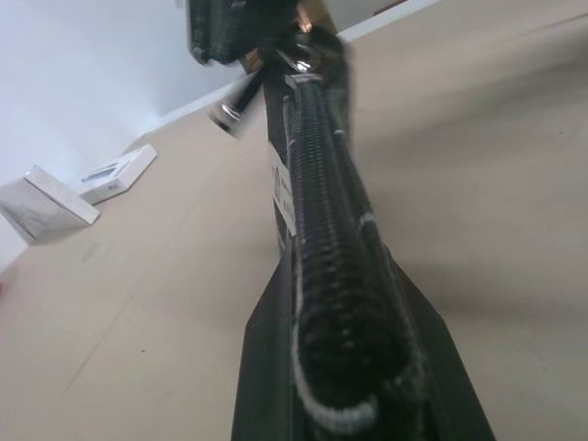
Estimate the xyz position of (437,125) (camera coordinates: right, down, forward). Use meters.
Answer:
(0.102, -0.067, 0.269)

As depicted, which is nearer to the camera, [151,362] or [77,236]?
[151,362]

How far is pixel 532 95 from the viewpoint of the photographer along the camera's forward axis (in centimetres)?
24.0

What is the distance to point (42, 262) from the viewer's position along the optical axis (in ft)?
1.610

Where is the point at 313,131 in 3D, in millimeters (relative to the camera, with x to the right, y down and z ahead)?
(4, -17, 74)

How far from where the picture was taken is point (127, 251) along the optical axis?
379mm

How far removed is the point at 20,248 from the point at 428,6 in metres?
0.688

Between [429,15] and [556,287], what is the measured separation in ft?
1.429

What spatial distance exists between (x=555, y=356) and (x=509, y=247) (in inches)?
2.09

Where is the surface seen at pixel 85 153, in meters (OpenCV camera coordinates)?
(-0.388, -0.124, 0.702)

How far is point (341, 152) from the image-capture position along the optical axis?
0.071m

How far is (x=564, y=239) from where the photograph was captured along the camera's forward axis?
0.512 feet

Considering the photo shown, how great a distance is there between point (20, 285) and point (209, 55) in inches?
19.64

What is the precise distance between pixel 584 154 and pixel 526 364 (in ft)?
0.380

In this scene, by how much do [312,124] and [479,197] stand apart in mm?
153

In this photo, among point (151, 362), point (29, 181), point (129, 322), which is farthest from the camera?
point (29, 181)

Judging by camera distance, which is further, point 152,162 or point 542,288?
point 152,162

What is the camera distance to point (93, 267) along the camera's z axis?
1.282 feet

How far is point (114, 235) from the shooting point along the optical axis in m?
0.434

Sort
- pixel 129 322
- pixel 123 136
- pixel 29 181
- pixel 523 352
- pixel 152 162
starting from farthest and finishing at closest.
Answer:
pixel 123 136
pixel 152 162
pixel 29 181
pixel 129 322
pixel 523 352

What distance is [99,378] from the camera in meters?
0.243

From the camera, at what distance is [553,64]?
25.4cm
